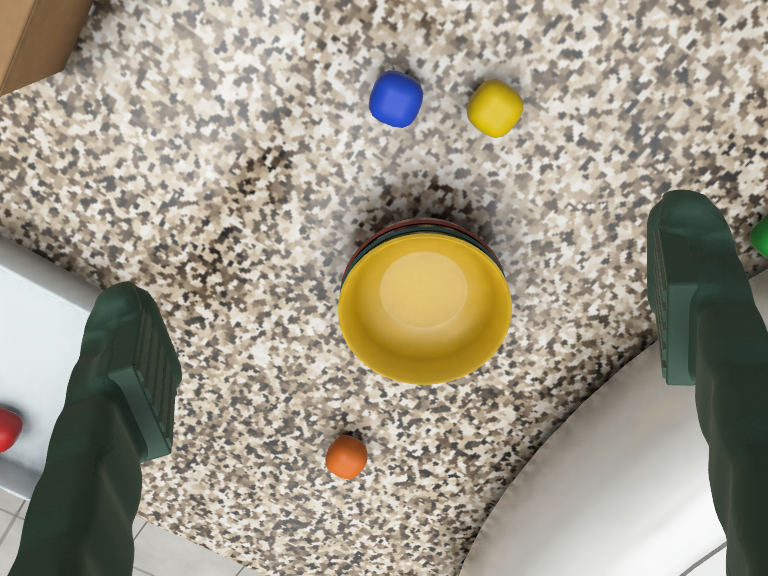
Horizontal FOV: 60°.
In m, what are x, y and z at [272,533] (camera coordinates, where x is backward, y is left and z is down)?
(-0.549, 0.091, 0.201)

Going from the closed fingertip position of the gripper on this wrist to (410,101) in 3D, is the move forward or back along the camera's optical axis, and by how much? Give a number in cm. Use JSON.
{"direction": "forward", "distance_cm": 18.2}

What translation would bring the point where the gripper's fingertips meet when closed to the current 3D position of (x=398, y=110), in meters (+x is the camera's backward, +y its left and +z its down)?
(-0.183, -0.004, -0.096)

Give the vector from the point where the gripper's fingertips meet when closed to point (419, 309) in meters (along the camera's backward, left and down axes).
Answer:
(-0.240, -0.018, 0.013)

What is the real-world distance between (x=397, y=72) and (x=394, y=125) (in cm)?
2.8

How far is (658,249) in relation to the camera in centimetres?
14.8

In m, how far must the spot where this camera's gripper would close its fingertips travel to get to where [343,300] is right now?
0.21

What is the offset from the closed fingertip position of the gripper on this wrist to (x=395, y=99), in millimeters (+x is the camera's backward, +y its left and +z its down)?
(-180, -2, -101)

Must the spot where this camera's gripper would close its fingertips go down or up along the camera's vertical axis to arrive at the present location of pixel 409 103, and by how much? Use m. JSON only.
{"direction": "up", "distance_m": 0.100}

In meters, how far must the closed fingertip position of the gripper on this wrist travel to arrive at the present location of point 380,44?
0.23

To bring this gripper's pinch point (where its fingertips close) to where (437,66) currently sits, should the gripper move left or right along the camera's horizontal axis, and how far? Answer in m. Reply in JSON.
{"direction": "right", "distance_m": 0.026}

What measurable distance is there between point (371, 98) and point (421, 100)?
2.7 centimetres

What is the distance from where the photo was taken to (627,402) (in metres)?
0.43

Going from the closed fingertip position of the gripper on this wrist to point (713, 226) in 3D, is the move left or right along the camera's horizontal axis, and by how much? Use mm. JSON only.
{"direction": "right", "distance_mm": 69}

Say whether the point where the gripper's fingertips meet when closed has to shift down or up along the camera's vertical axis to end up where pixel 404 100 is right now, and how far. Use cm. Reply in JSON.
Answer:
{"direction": "up", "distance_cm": 10.1}

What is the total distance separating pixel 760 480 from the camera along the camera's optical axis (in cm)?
8.8

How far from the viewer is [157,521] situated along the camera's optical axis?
0.55m

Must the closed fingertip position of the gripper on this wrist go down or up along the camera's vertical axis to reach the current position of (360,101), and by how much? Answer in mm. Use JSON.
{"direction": "up", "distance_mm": 108}

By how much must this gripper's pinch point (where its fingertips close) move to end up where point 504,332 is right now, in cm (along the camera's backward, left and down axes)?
(-21.2, -6.6, 2.5)

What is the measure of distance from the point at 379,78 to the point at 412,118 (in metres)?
0.03
